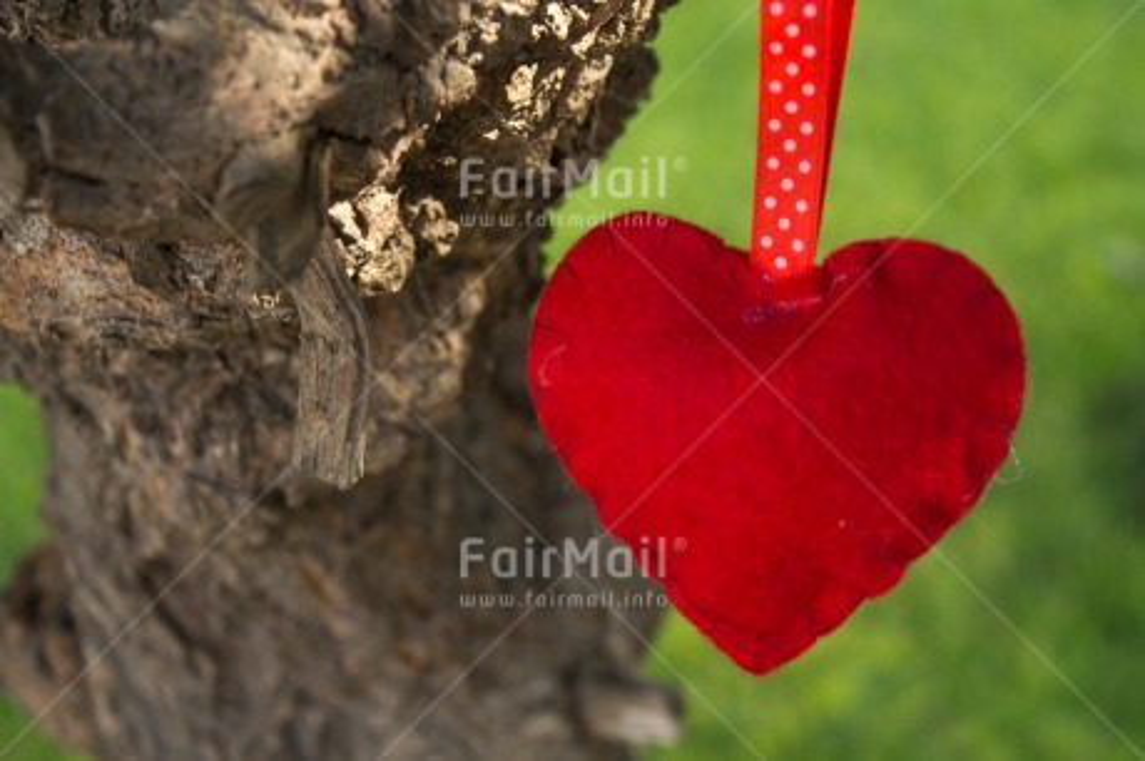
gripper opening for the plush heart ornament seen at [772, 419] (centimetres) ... 9
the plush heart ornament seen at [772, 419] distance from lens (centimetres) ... 42
